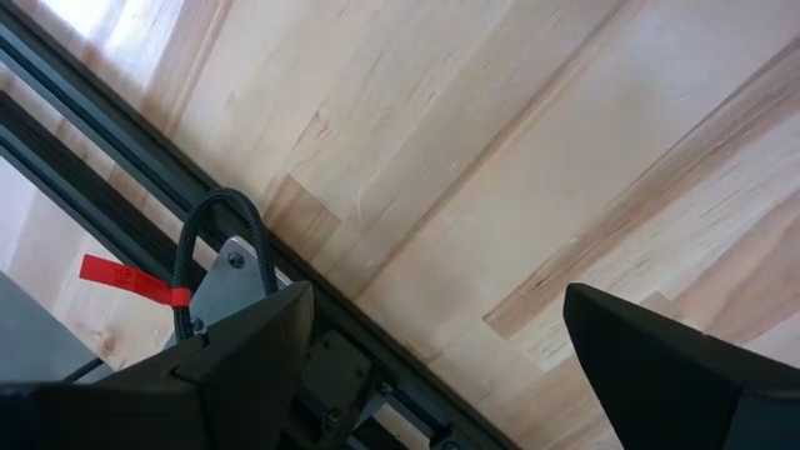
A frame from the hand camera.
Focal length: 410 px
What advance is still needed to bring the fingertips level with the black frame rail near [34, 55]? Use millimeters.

Roughly 141 millimeters

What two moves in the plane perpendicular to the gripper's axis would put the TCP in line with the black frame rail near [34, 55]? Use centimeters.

Left: 21 centimeters / up: 7 centimeters

